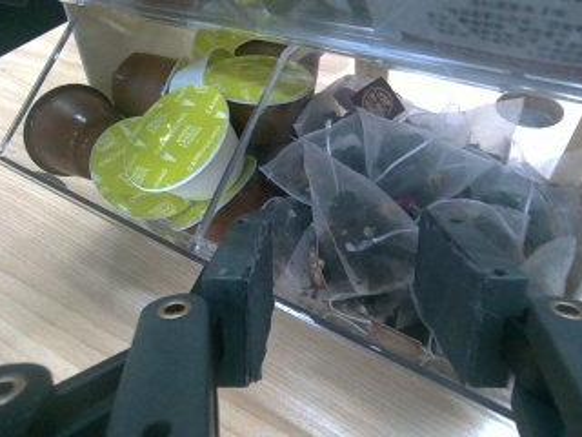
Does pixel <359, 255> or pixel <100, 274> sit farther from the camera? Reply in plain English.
Pixel <100, 274> is deeper.
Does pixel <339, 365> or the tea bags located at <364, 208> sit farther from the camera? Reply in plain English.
Pixel <339, 365> is deeper.
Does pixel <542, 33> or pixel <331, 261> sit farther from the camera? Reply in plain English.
Pixel <331, 261> is deeper.
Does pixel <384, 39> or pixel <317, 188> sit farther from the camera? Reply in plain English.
Pixel <317, 188> is deeper.
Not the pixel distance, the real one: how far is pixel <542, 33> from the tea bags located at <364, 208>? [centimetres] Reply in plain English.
Somewhere around 8.0 centimeters.
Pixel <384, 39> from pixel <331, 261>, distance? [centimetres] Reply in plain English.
~7.9 centimeters
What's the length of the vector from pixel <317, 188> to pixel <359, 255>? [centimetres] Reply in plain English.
Best guess: 3.2 centimeters.
